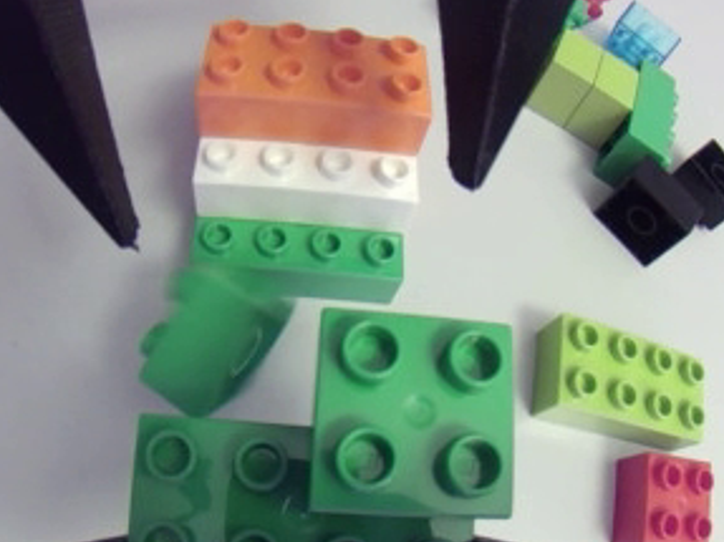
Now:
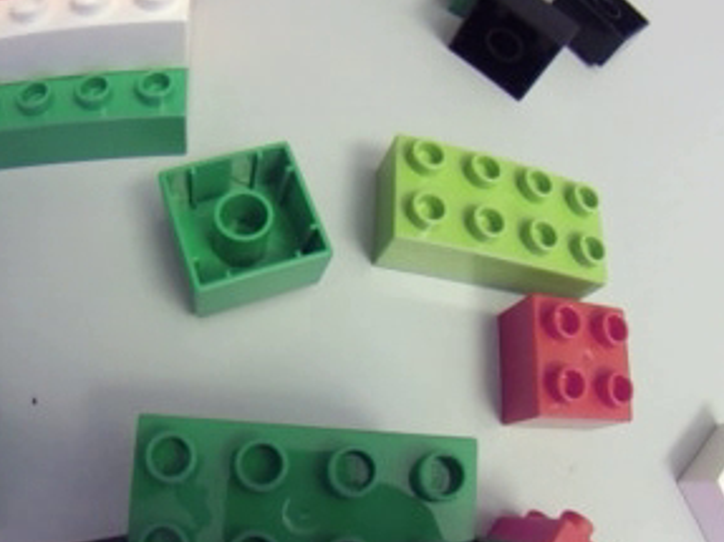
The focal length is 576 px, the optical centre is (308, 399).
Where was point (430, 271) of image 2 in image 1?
[573, 424]
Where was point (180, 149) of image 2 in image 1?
[384, 304]
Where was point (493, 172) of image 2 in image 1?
[631, 351]
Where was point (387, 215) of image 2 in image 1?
[549, 381]
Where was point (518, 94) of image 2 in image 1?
[645, 261]
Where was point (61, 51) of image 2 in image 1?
[300, 203]
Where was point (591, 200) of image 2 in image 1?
[698, 373]
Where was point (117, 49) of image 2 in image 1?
[349, 210]
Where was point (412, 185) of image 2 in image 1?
[573, 361]
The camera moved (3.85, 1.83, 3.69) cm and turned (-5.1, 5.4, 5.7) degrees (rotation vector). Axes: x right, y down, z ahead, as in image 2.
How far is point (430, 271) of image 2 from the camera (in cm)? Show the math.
Match in image 1: (573, 424)
Lens distortion: too large to triangulate
Estimated depth ≈ 14.7 cm
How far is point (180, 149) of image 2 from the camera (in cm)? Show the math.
Match in image 1: (384, 304)
Lens distortion: too large to triangulate
Estimated depth ≈ 14.2 cm
